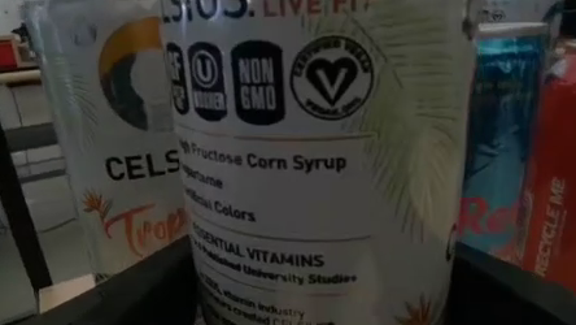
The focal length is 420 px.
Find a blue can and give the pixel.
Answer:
(505,143)

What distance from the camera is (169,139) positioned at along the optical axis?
123mm

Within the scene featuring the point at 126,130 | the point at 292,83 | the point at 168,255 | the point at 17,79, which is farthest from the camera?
the point at 17,79

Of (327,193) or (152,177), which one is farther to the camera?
(152,177)

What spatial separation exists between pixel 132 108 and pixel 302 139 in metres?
0.073

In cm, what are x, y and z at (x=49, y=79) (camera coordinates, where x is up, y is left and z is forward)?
(2.3, 6.6, 11.7)

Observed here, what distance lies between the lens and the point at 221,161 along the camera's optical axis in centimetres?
6.7

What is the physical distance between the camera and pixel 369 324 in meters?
0.072

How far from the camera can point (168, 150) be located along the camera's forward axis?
124mm

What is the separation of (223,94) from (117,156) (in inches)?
2.79

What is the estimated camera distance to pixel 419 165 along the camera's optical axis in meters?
0.066

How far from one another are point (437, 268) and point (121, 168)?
91mm

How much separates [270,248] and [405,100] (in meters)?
0.031

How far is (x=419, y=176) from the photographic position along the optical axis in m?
0.066

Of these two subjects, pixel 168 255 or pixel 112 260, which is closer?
pixel 168 255

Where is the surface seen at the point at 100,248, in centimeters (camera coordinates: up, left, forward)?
(-2.8, 6.0, 13.2)

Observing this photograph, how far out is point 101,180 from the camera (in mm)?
123

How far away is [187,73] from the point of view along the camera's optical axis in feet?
0.216
